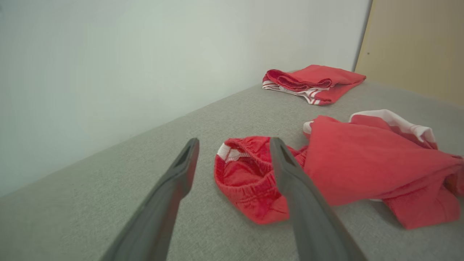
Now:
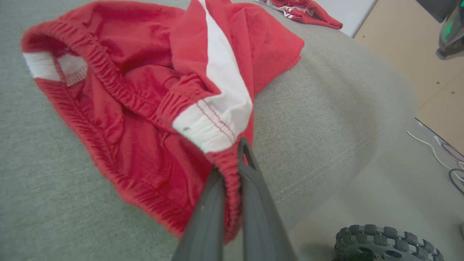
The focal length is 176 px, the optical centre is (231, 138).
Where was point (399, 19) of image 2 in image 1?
[399, 25]
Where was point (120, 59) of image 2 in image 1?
out of view
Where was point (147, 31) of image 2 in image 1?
out of view
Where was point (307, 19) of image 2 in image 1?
[334, 96]
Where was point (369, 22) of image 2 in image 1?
[368, 38]
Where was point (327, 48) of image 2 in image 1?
hidden
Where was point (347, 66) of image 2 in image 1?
hidden
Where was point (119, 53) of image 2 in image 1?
out of view
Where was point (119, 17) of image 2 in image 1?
out of view
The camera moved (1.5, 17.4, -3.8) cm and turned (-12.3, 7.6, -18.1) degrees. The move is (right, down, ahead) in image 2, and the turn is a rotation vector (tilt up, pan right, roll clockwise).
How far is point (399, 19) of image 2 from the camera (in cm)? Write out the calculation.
In image 1: (399, 25)
Lens distortion: too large to triangulate
Depth ≈ 95.1 cm
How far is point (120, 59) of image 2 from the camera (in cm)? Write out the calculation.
In image 1: out of view, so can't triangulate
Depth ≈ 14.8 cm
